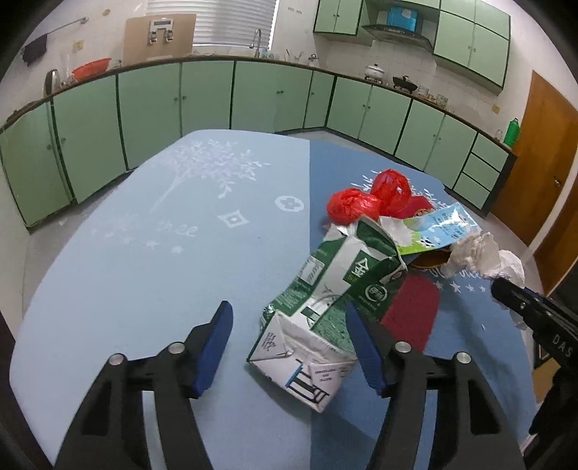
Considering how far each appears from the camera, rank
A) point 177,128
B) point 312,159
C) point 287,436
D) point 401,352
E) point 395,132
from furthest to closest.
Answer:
point 395,132, point 177,128, point 312,159, point 287,436, point 401,352

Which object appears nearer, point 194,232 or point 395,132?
point 194,232

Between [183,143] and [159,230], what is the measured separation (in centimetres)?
24.9

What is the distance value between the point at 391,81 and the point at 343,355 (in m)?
3.012

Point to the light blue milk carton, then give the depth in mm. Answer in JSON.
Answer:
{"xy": [434, 231], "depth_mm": 187}

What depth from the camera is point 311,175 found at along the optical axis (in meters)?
0.310

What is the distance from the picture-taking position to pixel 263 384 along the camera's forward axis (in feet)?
0.370

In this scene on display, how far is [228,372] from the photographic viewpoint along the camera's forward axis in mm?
115

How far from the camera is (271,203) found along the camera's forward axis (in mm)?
245

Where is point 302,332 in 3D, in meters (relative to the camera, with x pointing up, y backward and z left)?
(-0.046, -0.112, -0.007)

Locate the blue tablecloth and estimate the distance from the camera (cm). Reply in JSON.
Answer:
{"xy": [145, 253], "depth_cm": 16.7}

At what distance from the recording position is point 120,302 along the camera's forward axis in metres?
0.130

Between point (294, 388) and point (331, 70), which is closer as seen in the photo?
point (294, 388)

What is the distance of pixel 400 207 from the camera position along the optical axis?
19.6cm

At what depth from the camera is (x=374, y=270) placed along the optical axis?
0.143 m

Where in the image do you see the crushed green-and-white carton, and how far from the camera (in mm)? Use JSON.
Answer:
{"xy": [325, 300], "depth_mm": 151}

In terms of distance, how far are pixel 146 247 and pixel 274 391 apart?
0.526ft

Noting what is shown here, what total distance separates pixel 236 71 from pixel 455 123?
194.1cm

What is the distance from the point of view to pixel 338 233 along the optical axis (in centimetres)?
16.6

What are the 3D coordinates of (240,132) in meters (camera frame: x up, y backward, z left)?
(0.238, -0.414, 0.102)
